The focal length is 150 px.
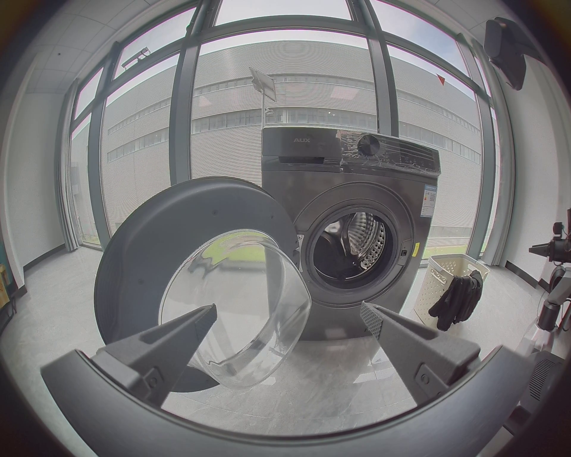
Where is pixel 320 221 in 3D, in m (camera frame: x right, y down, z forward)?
(0.105, -0.019, 0.453)

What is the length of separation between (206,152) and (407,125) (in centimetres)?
152.3

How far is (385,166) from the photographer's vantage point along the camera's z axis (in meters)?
0.38

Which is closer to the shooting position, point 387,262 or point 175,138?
point 387,262

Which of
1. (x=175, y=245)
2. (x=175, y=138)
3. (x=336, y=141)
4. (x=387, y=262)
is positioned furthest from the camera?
(x=175, y=138)

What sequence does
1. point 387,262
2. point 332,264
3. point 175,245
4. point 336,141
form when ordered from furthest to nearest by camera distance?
point 332,264, point 387,262, point 336,141, point 175,245

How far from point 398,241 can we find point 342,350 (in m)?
0.54

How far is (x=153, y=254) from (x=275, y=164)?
13.80 inches

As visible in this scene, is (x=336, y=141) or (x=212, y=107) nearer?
(x=336, y=141)

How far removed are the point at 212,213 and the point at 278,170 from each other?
0.26 m

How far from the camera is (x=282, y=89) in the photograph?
86.3 cm

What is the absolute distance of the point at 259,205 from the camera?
0.28 meters

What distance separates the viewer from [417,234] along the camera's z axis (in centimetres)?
44.2

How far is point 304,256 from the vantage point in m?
0.49

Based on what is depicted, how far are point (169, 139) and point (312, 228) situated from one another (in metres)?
1.18

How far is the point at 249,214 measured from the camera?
0.866 ft

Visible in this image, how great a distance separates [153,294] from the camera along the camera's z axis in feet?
0.48

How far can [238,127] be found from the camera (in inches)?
38.25

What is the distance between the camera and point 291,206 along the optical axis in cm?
43.9

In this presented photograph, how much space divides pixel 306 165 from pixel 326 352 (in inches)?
29.89

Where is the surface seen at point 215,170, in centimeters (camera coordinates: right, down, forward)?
(-52.3, -43.1, 105.5)

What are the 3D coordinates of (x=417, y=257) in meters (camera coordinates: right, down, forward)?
(0.499, 0.112, 0.467)

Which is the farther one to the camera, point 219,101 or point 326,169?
point 219,101
